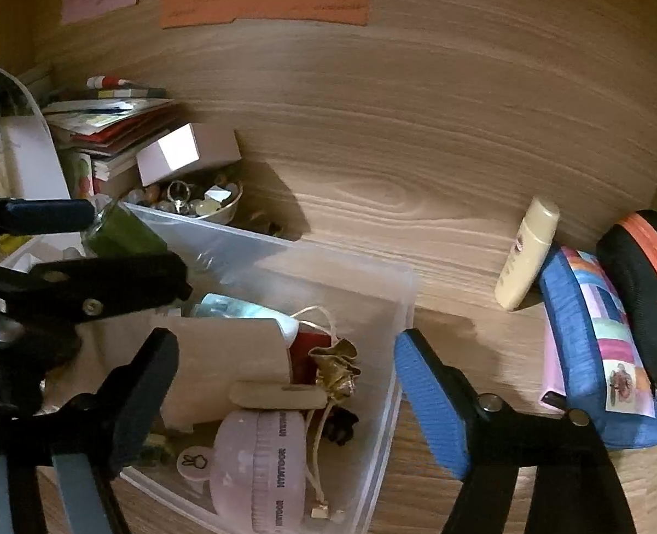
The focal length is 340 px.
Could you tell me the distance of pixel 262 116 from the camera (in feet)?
0.943

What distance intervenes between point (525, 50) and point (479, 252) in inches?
7.58

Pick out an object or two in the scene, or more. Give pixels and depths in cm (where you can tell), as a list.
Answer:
- gold ornament (336, 366): 18.4 cm
- clear plastic bin (404, 299)
- green glass bottle (125, 229)
- pink round timer (267, 464): 11.1 cm

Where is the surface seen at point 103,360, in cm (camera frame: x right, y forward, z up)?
(-10.6, 13.2, -4.7)

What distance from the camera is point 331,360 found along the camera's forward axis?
0.185 meters

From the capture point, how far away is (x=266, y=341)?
0.543ft

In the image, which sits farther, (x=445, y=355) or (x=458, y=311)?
(x=458, y=311)

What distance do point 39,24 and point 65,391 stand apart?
0.499m

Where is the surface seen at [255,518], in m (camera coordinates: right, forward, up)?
(-0.024, 0.099, -0.095)

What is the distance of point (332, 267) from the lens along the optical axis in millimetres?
206

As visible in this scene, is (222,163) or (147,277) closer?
(147,277)

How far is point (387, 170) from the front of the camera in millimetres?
292

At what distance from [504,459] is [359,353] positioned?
0.168m

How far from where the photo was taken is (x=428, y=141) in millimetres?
267

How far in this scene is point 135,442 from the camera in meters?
0.070

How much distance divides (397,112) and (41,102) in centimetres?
41.8

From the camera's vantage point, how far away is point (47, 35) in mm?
252

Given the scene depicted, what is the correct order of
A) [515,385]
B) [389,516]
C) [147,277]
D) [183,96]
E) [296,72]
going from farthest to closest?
1. [183,96]
2. [296,72]
3. [515,385]
4. [389,516]
5. [147,277]
